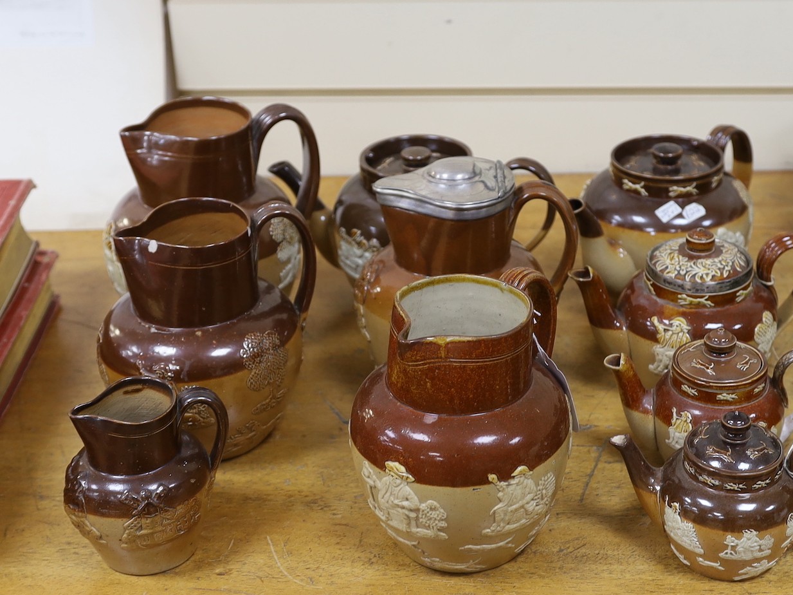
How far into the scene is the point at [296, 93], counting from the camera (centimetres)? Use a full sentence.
From the viewpoint of this photo, the point at [296, 93] is 157.8 cm away.
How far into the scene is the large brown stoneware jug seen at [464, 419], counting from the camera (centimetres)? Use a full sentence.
From the viewpoint of this photo, the large brown stoneware jug seen at [464, 419] is 99.1 cm away.
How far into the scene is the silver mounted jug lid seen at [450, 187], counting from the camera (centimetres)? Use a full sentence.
From the viewpoint of this photo, the silver mounted jug lid seen at [450, 187] is 110.9 cm away.
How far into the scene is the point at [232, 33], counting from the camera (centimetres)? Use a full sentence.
From the viewpoint of this photo, the point at [232, 33] is 154.1 cm away.
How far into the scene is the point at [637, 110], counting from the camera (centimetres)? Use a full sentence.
From the viewpoint of this photo, the point at [637, 110] is 159.1 cm away.
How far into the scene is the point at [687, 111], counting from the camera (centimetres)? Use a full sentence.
From the viewpoint of this photo, the point at [687, 111] is 159.1 cm away.
